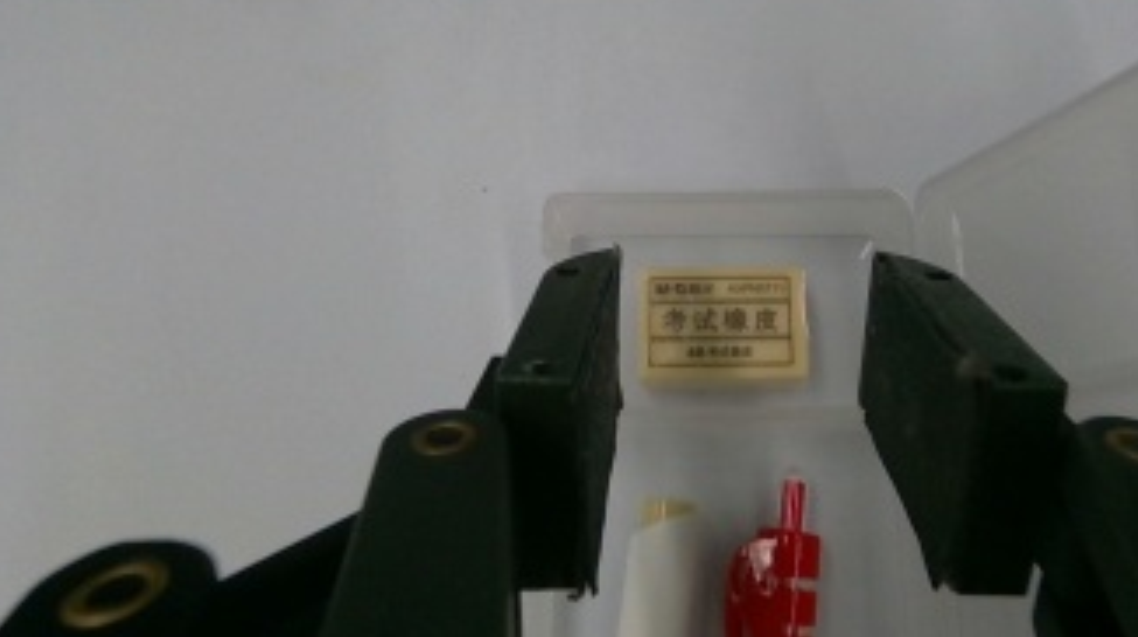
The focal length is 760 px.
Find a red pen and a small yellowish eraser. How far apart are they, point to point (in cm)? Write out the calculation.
Red pen: pixel (775, 565), depth ≈ 13.6 cm
Small yellowish eraser: pixel (723, 316), depth ≈ 14.7 cm
Difference across the image ≈ 4.5 cm
Depth difference = 14.7 − 13.6 = 1.1 cm
Total distance = √(difference across the image² + depth difference²) = √(4.5² + 1.1²) = 4.6 cm
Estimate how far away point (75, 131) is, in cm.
18.3
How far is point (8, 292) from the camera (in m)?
0.17
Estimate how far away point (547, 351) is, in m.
0.08
